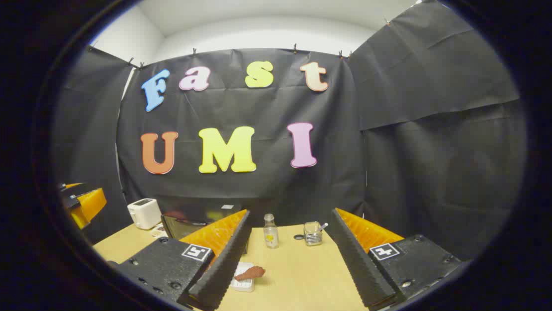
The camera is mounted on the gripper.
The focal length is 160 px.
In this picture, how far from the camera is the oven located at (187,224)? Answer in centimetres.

55.5 centimetres

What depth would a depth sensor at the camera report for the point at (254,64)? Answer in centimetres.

95.7 centimetres

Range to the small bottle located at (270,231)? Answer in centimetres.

61.3 centimetres

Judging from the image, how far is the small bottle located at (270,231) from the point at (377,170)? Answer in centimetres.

71.0 centimetres

